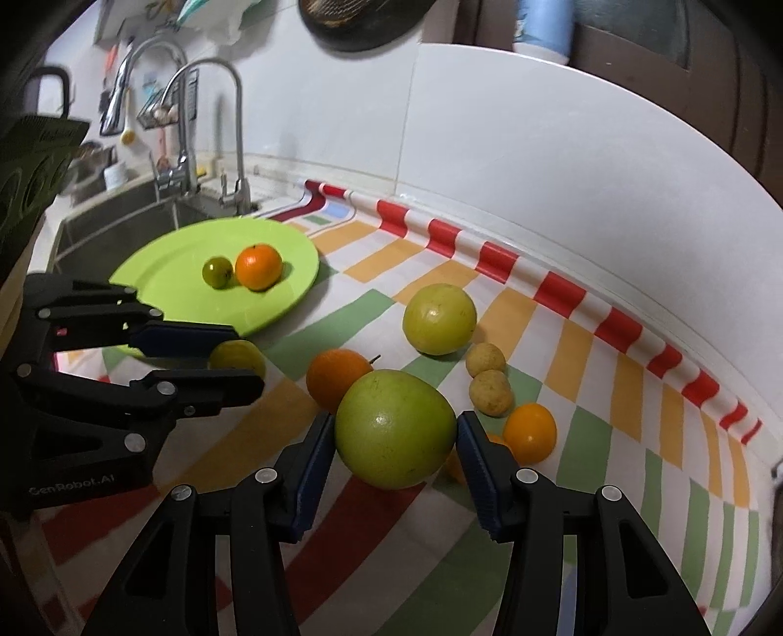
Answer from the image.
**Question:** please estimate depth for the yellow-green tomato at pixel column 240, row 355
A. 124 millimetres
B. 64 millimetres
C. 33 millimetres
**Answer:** A.

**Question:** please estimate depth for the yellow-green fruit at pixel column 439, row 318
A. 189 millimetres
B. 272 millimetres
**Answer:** A.

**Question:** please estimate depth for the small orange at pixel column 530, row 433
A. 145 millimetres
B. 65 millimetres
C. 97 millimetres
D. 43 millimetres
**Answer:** A.

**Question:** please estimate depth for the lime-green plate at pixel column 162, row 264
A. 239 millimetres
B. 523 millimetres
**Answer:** A.

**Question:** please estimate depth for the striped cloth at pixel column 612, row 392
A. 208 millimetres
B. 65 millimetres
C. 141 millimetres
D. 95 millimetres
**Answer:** A.

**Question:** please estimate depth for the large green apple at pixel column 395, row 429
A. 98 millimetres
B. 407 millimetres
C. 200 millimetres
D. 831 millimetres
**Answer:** A.

